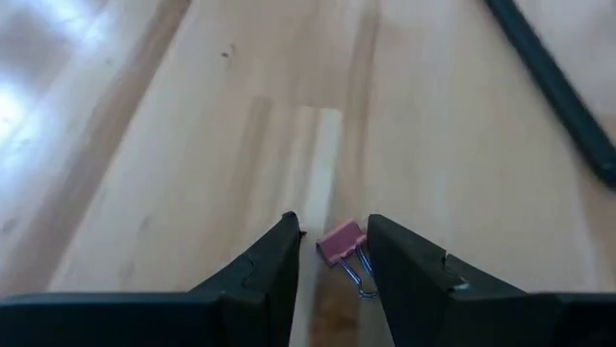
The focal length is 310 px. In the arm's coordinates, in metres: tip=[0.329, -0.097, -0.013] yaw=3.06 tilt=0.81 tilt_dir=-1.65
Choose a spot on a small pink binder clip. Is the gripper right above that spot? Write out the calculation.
Small pink binder clip: pixel (341, 242)
Going straight down, the gripper lands at: (338, 230)
Offset right in the image ≈ 0.000 m
Offset up in the image ≈ -0.005 m
Image right, in the arm's axes = (cos(yaw), sin(yaw)) = (cos(3.06), sin(3.06)) = (-0.997, 0.082)
Image up, in the arm's axes = (-sin(yaw), cos(yaw)) = (-0.082, -0.997)
Move = offset right * image right + offset up * image up = 0.000 * (-0.997, 0.082) + (-0.005) * (-0.082, -0.997) = (0.000, 0.005) m
Goal = tip + move = (0.329, -0.097) + (0.000, 0.005) = (0.329, -0.092) m
Length of the move = sqrt(0.000^2 + 0.005^2) = 0.005 m
Lined up (within 0.02 m)? 0.005 < 0.02, so yes
